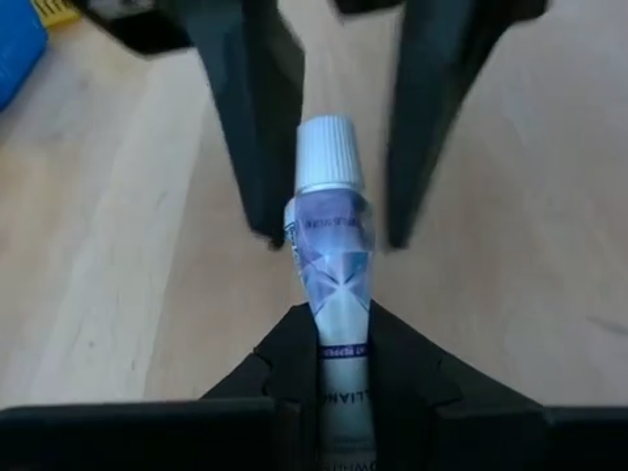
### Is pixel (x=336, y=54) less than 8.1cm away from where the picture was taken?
no

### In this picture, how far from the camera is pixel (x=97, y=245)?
17.1cm

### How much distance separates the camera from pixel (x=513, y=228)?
12.5cm

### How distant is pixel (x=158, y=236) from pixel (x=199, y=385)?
6.6cm

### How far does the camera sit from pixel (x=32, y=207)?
20.1cm

